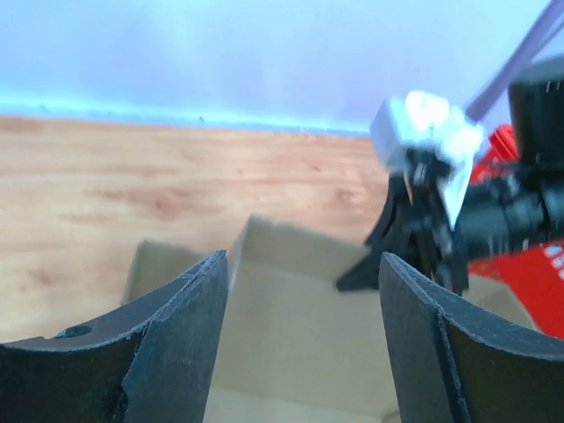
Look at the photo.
Question: gripper pushed 0.69 inches where it points... still short of the cardboard located at (303, 366)?
(A) No (B) Yes
Answer: (B) Yes

